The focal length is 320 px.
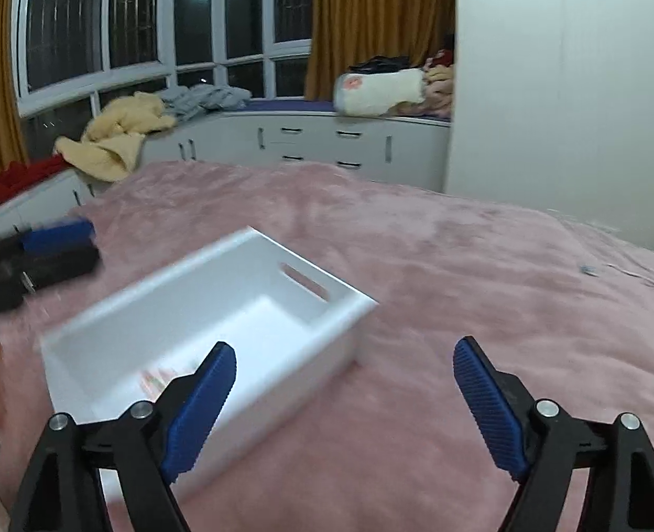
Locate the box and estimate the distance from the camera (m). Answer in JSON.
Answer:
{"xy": [340, 326], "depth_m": 0.263}

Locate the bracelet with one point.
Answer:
(156, 378)

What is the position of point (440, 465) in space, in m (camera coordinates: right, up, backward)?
(0.101, -0.186, -0.243)

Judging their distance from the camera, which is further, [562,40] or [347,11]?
[347,11]

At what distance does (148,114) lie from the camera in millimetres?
1378

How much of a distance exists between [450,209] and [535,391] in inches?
17.57

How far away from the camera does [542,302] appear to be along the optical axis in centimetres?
39.1

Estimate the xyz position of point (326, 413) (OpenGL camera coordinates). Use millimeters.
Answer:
(-2, -148, -300)

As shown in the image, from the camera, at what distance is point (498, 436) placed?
7.1cm

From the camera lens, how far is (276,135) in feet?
5.787

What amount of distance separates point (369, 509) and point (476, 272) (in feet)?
1.219

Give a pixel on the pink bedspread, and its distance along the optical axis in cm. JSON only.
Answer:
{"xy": [503, 304], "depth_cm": 40.2}

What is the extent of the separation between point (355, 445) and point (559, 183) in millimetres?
1189

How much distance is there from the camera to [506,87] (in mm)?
863

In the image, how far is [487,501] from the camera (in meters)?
0.205

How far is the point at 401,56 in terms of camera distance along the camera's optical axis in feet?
5.246

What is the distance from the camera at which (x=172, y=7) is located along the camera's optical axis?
163.8 centimetres

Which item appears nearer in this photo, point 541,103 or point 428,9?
point 541,103

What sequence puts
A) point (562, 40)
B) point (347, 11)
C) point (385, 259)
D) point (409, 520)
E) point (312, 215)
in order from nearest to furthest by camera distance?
point (409, 520), point (385, 259), point (312, 215), point (562, 40), point (347, 11)

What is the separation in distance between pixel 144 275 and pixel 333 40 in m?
1.941
